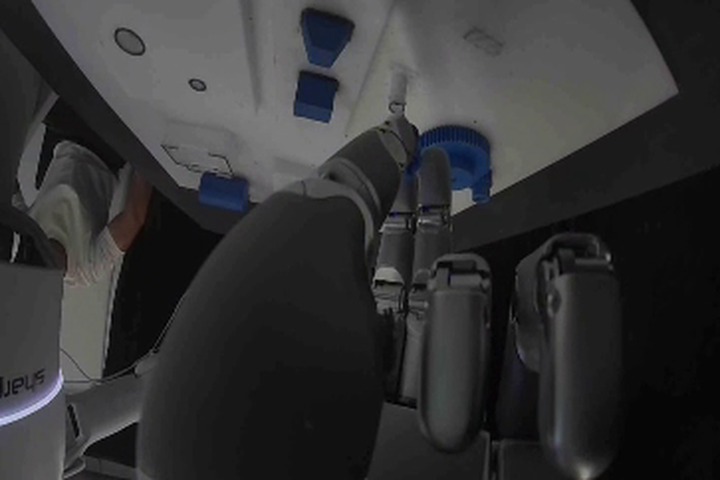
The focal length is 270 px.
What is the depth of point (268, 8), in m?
0.106
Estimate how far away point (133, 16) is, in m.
0.095
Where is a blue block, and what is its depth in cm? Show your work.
Position in the image: (314, 92)
Edges: (295, 93), (335, 100)
Span in pixels = sqrt((335 - 295)^2 + (100 - 93)^2) = 41 px
Real span: about 2.1 cm
Depth = focal length * real span / span in pixels = 270 * 2.1 / 41 = 13.8 cm
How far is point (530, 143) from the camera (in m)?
0.151
